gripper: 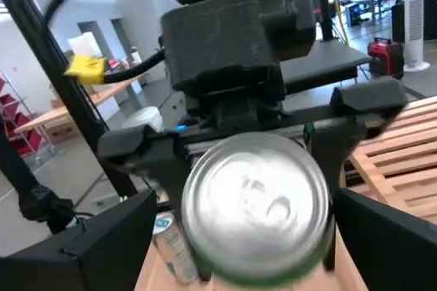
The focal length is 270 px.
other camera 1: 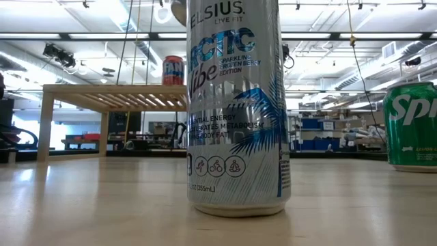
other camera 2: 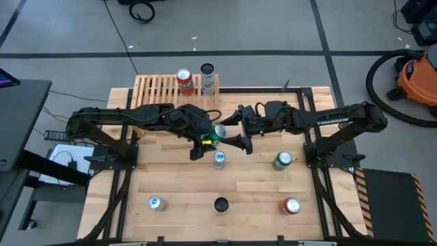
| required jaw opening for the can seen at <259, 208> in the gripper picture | 0.054m. |
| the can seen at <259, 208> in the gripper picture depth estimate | 0.097m. |
